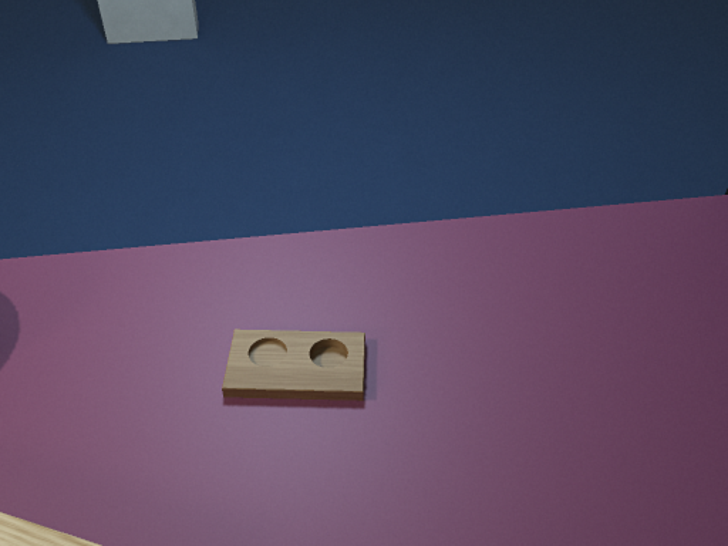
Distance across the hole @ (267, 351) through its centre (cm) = 2.5
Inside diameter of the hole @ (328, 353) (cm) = 2.5
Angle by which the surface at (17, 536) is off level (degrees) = 0
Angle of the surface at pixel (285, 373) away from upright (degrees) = 90
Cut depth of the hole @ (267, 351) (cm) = 0.4
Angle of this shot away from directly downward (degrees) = 48
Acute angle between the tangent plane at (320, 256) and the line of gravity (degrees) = 90
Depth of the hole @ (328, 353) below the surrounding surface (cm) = 0.8
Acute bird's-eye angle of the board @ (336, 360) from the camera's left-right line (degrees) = 1
